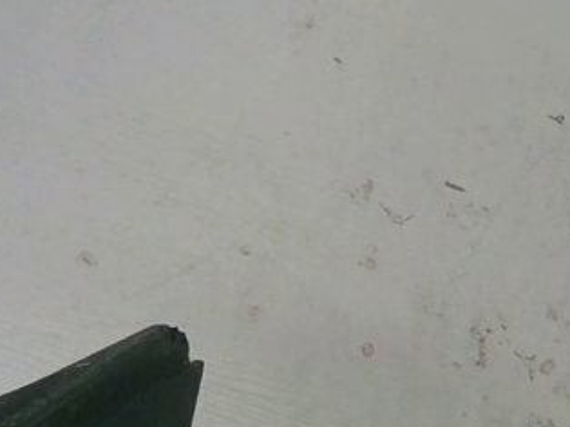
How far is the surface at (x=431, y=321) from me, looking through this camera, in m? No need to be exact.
Roughly 0.40 meters.

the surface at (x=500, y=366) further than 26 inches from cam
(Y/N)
N.

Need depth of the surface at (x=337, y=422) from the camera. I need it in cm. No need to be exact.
Roughly 37 centimeters.

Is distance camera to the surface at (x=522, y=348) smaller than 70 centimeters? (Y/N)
Y.

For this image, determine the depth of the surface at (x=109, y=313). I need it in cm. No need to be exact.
Roughly 37 centimeters.

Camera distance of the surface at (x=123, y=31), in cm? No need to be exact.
Roughly 43 centimeters.

